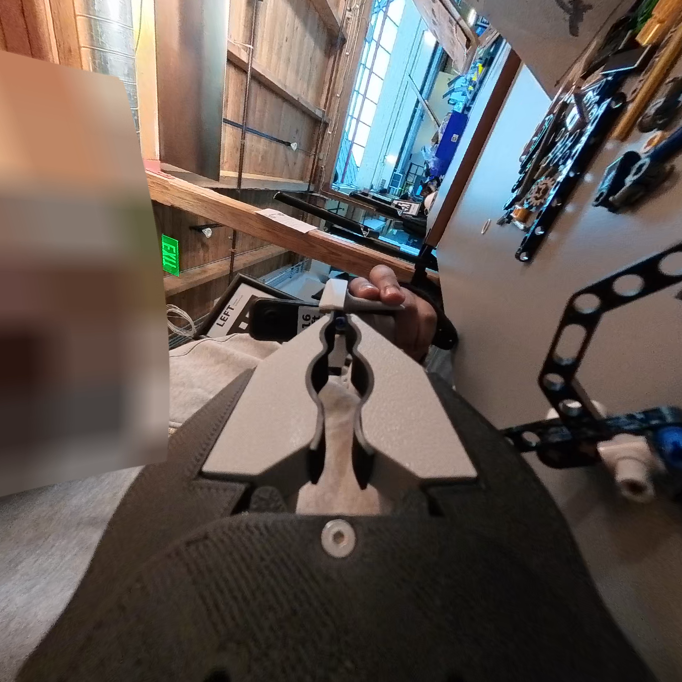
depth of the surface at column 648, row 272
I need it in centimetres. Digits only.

6.3

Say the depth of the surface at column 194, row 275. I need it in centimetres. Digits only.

365.8

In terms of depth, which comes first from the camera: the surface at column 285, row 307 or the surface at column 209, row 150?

surface at column 285, row 307

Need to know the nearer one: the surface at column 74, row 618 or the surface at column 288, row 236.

surface at column 74, row 618

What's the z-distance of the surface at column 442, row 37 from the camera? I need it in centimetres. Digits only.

107.0

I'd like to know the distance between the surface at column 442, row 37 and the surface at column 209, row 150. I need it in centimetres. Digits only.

188.1

